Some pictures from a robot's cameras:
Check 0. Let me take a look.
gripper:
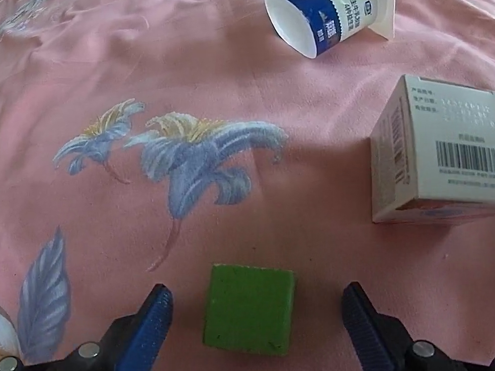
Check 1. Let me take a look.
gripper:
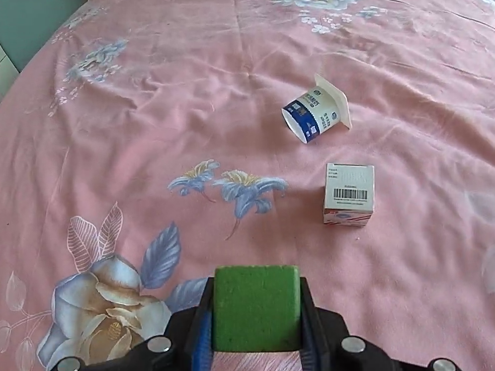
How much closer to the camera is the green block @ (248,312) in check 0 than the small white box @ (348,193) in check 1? 0.15 m.
